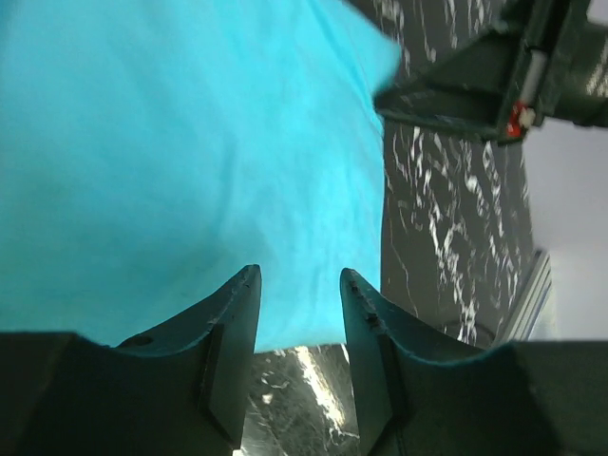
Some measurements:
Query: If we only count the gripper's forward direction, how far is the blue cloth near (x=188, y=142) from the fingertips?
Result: 1.9 inches
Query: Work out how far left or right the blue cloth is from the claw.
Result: Left: 1.9 inches
